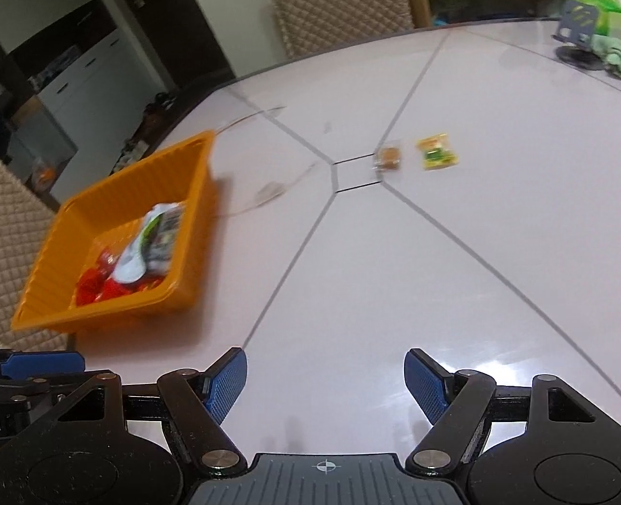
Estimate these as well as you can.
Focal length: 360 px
Is the point at column 591, row 72 in excess of 17 cm from the lens?
Yep
Determine whether the point at column 113, row 383 is located at a distance greater than 19 cm from the camera.
Nope
Is distance camera to the point at column 215, row 41 smaller than 400 cm?
Yep
Tell me how much more distant the point at column 229, row 28 is than the point at column 307, row 276. [centimeters]
Roughly 93.9 cm
